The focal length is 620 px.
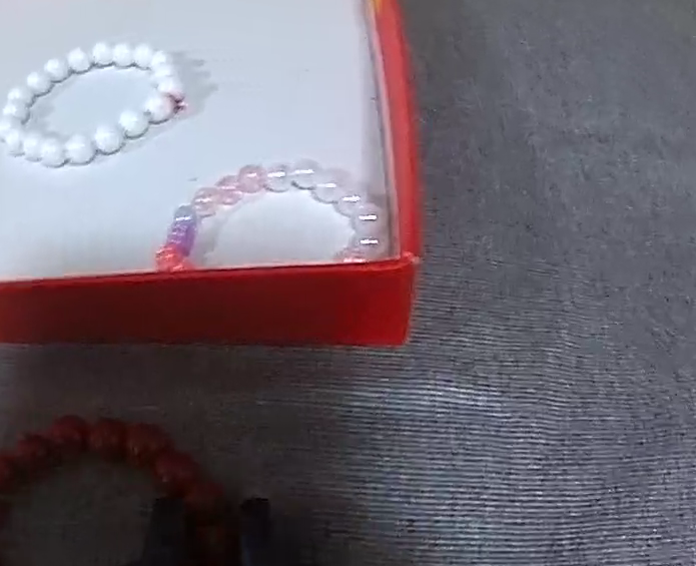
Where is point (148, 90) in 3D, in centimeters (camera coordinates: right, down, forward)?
(-6.6, -6.9, 20.0)

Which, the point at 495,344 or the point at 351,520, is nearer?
the point at 351,520

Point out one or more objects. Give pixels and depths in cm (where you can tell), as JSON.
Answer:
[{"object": "white bead bracelet", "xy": [91, 108]}, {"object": "red box tray", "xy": [91, 317], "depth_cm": 13.4}, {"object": "red bead bracelet", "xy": [83, 439]}]

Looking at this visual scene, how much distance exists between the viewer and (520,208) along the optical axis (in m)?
0.178

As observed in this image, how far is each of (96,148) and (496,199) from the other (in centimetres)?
12.4

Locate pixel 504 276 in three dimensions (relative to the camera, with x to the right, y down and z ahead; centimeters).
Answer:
(4.2, -0.2, 16.2)

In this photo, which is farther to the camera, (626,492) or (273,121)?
(273,121)

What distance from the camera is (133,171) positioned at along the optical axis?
0.581ft

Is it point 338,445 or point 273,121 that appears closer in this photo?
point 338,445

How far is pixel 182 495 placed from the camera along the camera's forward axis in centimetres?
12.1

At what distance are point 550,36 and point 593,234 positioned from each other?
0.369 feet

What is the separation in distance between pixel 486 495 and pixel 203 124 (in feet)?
0.451

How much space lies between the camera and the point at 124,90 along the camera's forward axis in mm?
200

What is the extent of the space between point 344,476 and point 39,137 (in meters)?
0.144

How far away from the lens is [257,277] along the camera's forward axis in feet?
0.403

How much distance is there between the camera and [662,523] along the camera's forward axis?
0.120 m

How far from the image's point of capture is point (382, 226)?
158 mm

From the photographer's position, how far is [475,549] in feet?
0.388
